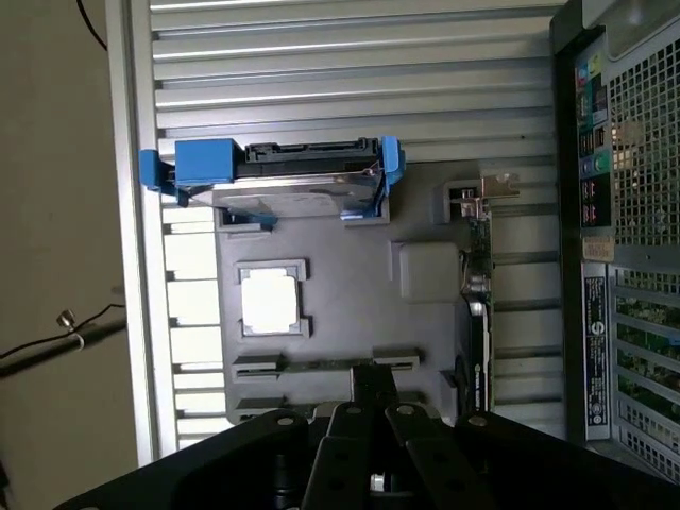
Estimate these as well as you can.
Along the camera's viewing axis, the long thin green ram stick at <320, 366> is 33 cm out.
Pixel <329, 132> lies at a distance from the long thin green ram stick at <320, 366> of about 19 cm.
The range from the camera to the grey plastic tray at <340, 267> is 34 cm.
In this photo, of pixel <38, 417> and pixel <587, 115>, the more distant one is pixel <38, 417>.
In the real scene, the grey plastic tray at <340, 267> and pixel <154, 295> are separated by 16 cm, point to point.
